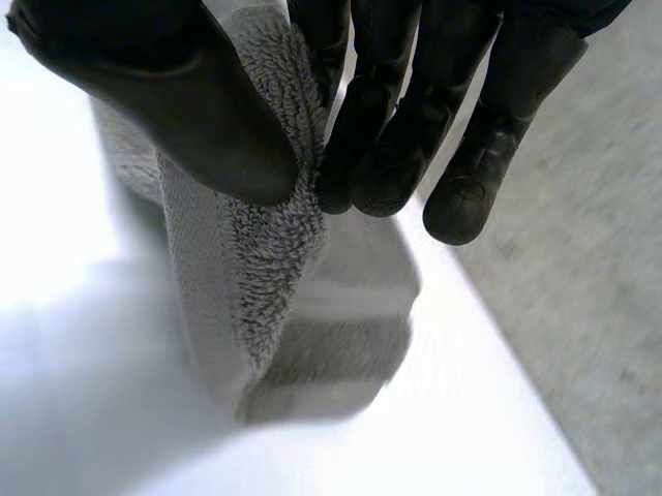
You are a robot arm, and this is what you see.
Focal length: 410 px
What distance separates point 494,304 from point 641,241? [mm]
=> Looks like 190 mm.
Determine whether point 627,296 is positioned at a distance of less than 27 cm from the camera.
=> No.
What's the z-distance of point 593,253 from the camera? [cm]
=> It's about 50.9 cm away.
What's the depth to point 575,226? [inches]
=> 20.5 in from the camera.
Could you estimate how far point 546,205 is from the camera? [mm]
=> Approximately 541 mm.
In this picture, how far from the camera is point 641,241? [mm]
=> I'd say 480 mm.
